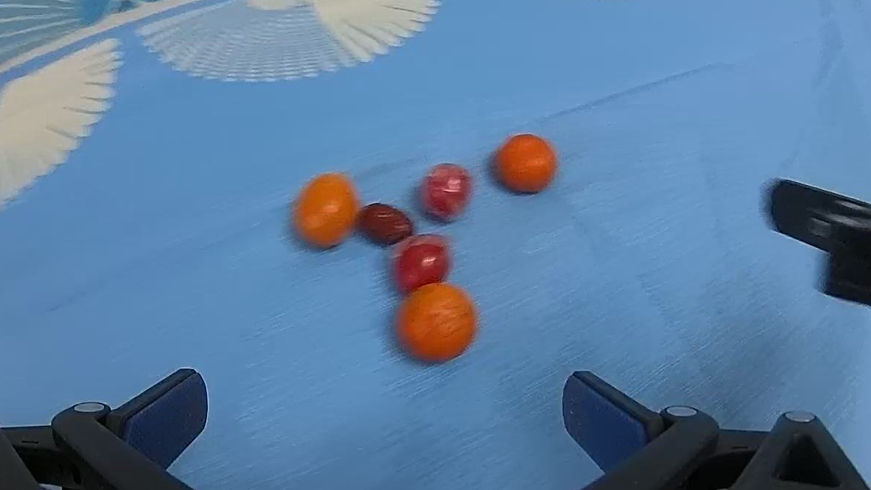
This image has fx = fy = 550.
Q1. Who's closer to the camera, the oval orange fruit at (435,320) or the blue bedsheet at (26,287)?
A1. The oval orange fruit, by the look of it.

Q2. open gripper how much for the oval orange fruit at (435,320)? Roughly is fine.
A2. Looks like 4 cm.

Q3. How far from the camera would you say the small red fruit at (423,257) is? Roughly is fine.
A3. It's about 28 cm away.

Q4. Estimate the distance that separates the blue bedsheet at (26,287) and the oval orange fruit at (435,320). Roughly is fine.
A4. Best guess: 26 cm.

